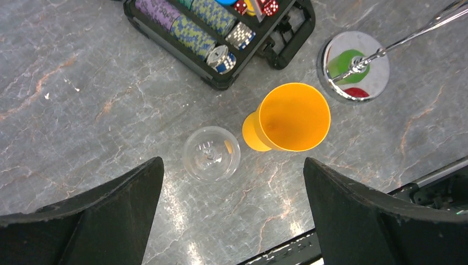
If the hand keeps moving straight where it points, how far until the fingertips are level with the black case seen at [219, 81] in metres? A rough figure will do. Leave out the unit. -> 0.22
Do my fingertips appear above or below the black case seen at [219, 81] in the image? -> below
